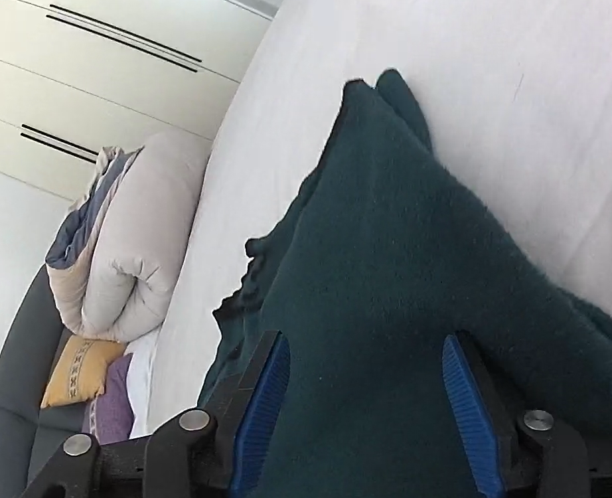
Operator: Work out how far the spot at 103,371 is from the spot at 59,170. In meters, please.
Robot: 1.967 m
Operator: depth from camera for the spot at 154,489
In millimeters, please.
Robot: 67 mm
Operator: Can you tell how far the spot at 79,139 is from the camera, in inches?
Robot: 104.9 in
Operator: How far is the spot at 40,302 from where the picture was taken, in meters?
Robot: 1.979 m
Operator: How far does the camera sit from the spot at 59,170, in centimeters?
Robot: 274.6 cm
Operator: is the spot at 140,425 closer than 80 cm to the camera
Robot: No
